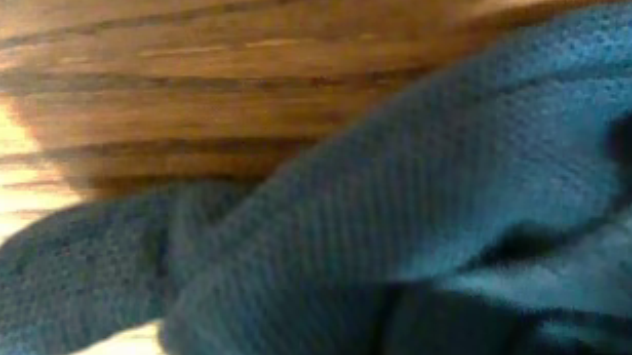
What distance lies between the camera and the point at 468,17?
60 millimetres

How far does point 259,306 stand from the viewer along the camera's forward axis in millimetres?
71

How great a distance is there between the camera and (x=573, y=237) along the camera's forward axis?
0.066m

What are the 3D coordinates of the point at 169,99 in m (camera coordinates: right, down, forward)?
(-0.015, -0.009, 0.076)

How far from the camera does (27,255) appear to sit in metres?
0.091

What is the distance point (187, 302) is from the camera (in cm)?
7.4

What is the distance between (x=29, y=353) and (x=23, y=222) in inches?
0.71

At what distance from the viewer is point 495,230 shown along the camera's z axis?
0.067 metres

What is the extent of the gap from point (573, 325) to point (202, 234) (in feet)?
0.141

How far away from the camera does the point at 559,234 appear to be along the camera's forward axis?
2.62 inches

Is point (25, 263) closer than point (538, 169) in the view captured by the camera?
No

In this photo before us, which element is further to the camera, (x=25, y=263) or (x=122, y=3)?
(x=25, y=263)

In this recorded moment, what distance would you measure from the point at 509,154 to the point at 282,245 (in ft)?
0.080

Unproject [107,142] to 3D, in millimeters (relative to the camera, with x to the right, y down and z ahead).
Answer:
(-24, -4, 83)

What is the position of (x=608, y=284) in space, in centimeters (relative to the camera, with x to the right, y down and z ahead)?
(2.9, 1.1, 6.4)

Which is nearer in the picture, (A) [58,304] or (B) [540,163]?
(B) [540,163]

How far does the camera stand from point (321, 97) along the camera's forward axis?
0.236ft

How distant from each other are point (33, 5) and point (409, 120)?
0.038 meters

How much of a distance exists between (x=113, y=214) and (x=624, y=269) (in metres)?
0.060

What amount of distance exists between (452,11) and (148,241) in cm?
4.5

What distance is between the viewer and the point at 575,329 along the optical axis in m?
0.072
